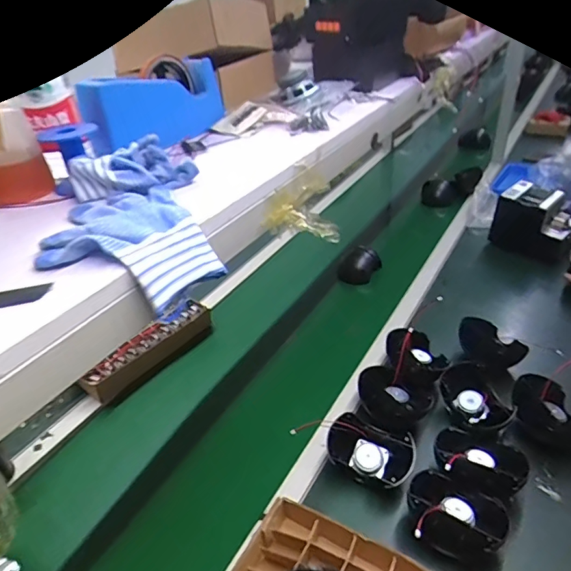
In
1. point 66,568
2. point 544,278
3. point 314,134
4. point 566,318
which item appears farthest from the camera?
point 544,278

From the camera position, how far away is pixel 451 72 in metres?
0.993

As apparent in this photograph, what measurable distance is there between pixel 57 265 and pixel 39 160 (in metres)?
0.209

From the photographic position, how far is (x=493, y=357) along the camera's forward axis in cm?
90.4

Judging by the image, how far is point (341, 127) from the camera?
0.641 m

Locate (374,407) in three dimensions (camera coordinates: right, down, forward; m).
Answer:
(0.156, 0.212, 0.811)

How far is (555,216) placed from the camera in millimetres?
1174

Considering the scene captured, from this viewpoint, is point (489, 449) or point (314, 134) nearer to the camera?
point (314, 134)

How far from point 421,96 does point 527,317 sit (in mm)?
557

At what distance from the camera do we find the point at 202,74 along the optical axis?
664 mm

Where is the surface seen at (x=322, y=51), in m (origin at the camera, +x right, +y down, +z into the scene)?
(0.065, -0.407, 0.811)

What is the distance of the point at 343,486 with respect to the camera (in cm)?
72.2

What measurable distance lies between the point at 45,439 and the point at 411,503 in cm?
65.5

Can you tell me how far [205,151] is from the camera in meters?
0.601

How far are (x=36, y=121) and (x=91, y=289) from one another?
28.3 cm

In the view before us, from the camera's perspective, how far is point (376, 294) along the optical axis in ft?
4.243

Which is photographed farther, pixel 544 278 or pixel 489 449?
pixel 544 278

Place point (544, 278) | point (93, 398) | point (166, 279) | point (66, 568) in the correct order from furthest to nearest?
1. point (544, 278)
2. point (93, 398)
3. point (66, 568)
4. point (166, 279)

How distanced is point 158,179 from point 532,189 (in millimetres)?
1144

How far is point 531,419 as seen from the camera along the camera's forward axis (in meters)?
0.766

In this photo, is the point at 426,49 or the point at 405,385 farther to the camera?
the point at 426,49

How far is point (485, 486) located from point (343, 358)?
51.7 centimetres

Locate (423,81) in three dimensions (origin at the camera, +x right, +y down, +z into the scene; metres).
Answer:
(0.254, -0.376, 0.859)
